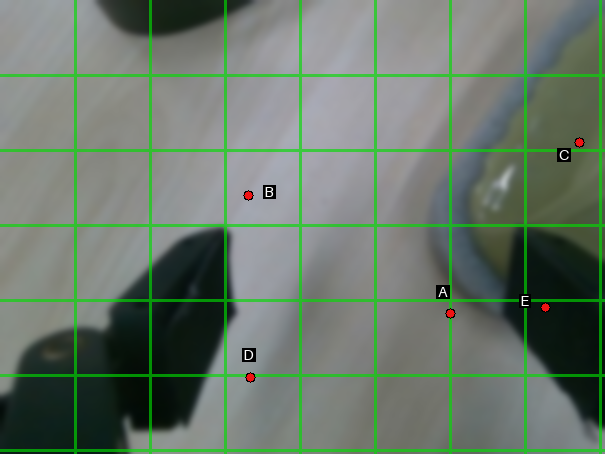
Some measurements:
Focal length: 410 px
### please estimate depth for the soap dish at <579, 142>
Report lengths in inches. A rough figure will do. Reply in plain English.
The camera is 5 inches from the soap dish at <579, 142>.

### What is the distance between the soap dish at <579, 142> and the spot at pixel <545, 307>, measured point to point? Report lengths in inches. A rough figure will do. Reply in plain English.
About 3 inches apart.

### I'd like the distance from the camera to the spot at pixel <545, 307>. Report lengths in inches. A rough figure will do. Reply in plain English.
About 3 inches from the camera.

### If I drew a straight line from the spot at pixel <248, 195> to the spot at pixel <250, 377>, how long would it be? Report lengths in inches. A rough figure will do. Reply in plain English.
roughly 3 inches

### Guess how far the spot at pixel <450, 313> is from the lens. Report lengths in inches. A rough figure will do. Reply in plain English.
The camera is 6 inches from the spot at pixel <450, 313>.

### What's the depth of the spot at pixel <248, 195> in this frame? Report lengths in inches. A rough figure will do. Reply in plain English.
The depth is 7 inches.

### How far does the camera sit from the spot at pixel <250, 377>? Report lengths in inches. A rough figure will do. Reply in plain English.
6 inches, roughly.

